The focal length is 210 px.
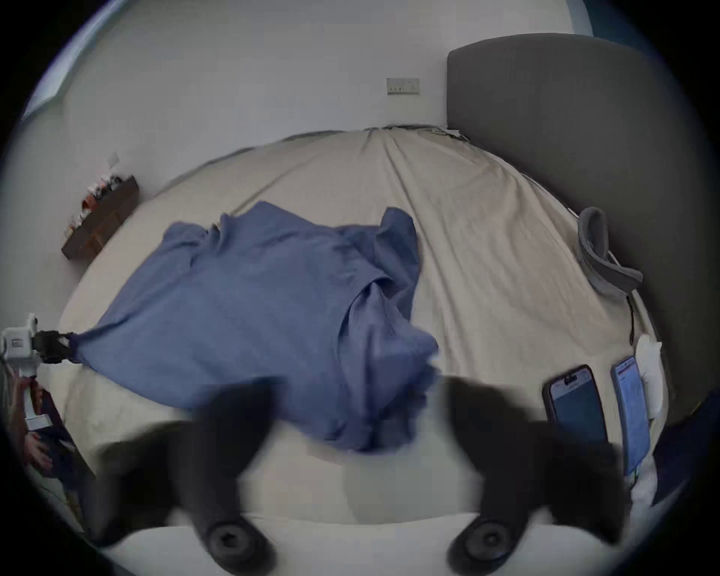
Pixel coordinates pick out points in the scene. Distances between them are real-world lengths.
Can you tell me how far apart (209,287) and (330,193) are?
29.1 centimetres

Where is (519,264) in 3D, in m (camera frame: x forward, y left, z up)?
(0.249, -0.228, 0.034)

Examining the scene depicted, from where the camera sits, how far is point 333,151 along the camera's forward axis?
0.639m

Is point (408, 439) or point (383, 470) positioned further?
point (408, 439)

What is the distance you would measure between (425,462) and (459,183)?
50.3 centimetres

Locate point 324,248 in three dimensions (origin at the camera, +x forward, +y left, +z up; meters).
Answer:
(0.268, 0.045, 0.052)

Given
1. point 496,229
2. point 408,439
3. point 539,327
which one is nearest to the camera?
point 408,439

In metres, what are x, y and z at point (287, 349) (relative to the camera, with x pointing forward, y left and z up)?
(0.204, 0.074, -0.062)

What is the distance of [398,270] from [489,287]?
11.6 centimetres

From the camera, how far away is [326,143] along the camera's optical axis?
2.491 ft

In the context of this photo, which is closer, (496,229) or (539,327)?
(539,327)

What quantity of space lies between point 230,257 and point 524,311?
0.401m

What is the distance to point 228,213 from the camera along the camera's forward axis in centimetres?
41.8

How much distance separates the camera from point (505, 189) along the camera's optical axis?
400 mm

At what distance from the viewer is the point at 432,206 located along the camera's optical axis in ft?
1.149

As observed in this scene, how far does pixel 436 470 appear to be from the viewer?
4.89 inches

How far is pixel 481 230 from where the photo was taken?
0.987ft

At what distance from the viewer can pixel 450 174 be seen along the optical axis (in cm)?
45.2

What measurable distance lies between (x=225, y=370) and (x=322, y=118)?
1259 mm

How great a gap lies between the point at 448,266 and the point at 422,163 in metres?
0.401

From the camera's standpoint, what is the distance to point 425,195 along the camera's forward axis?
14.97 inches

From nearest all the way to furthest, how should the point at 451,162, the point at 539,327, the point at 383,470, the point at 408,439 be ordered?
1. the point at 383,470
2. the point at 408,439
3. the point at 539,327
4. the point at 451,162

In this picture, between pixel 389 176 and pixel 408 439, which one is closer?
pixel 408 439
